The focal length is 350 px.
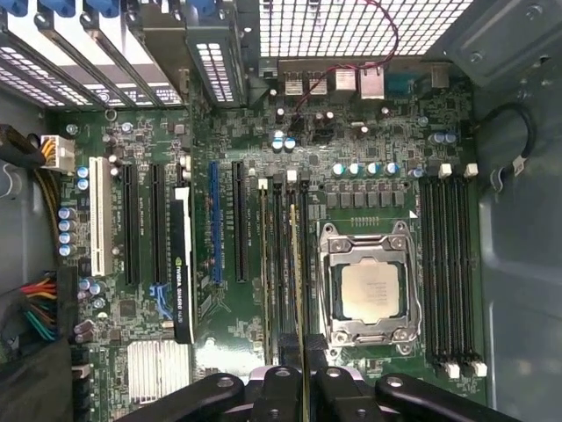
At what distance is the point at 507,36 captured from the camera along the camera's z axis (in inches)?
7.13

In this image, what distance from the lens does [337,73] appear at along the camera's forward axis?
0.243 metres

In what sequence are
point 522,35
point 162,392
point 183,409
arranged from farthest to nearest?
1. point 162,392
2. point 522,35
3. point 183,409

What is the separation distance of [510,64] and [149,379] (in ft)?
1.023

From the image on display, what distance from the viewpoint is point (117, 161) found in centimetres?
25.4

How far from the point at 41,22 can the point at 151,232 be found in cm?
14.6

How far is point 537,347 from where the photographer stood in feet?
0.718

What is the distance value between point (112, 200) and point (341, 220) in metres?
0.174

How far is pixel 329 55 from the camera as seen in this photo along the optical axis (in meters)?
0.235

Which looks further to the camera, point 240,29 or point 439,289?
point 439,289

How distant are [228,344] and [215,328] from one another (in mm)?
16

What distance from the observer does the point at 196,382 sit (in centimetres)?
10.6

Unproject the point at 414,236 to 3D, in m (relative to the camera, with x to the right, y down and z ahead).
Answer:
(0.104, 0.016, 0.270)

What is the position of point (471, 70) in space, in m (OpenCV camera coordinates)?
(0.122, -0.092, 0.220)

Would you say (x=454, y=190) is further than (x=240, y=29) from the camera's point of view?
Yes

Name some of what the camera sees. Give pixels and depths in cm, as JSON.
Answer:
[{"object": "CPU socket", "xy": [370, 290], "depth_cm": 26.0}]

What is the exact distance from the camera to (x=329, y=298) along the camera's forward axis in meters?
0.263

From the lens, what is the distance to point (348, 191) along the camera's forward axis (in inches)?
10.58
